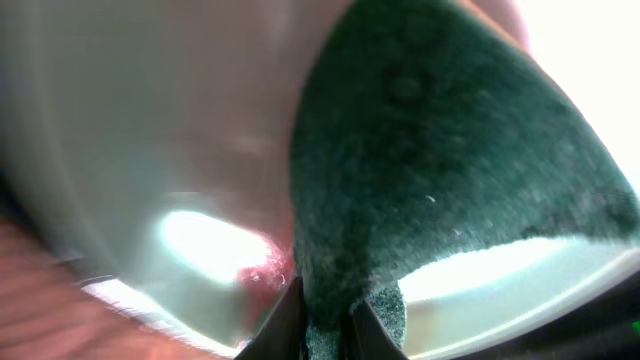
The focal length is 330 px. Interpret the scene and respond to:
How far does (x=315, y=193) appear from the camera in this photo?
0.340 ft

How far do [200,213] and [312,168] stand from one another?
0.039 meters

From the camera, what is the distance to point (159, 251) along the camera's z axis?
10.7 centimetres

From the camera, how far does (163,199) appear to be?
0.328 ft

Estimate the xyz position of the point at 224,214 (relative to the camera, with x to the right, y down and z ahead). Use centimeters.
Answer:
(-3.2, 1.1, 10.6)

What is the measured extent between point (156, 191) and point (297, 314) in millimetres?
59

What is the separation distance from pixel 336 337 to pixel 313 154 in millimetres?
52

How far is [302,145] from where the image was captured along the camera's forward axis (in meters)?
0.101

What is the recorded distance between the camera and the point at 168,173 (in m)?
0.097

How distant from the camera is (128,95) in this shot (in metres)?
0.082

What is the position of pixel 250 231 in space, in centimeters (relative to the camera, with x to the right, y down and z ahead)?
(-2.4, 1.7, 11.1)

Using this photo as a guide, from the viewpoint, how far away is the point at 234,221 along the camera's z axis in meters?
0.108

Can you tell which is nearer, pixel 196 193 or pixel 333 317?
pixel 333 317

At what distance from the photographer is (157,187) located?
9.8cm

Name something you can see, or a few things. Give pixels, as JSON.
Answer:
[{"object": "green sponge", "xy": [430, 180]}]

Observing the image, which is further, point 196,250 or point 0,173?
point 196,250

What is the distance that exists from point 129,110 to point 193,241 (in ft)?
0.152
